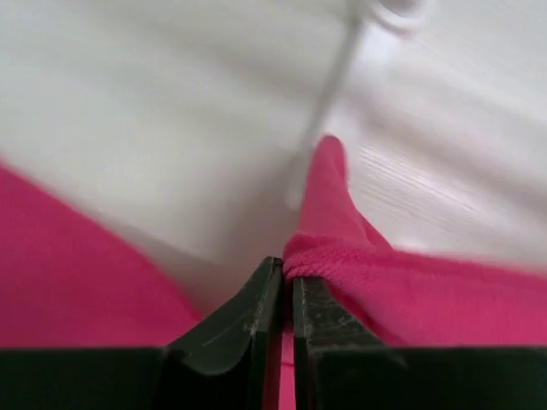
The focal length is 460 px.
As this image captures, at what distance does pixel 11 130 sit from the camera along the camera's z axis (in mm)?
359

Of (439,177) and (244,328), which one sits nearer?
(244,328)

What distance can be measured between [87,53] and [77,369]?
0.375 metres

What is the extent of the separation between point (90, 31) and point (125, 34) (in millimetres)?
26

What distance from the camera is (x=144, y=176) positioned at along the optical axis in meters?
0.364

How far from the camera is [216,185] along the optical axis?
0.366 meters

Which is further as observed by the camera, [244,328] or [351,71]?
[351,71]

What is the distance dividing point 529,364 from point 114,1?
39.8 cm

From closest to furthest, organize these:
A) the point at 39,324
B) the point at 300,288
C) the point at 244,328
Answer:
the point at 244,328 → the point at 300,288 → the point at 39,324

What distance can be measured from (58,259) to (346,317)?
0.309 m

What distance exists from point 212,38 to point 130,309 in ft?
0.713

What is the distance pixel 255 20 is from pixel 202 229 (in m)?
0.170

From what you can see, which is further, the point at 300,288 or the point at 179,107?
the point at 179,107

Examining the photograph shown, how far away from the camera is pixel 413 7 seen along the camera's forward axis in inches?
13.49

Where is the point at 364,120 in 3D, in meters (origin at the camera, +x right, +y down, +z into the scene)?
(0.074, -0.068, 0.370)

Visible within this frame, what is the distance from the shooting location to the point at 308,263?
13.2 centimetres

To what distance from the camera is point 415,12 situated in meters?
0.345

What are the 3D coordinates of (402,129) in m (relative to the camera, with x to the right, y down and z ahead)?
(0.107, -0.063, 0.376)

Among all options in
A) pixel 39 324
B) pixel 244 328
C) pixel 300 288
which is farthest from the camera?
pixel 39 324

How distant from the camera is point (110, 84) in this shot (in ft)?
1.193

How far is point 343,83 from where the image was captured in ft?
1.223

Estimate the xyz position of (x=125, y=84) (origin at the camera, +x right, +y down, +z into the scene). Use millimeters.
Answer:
(-113, -92, 364)

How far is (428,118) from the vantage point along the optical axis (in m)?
0.378
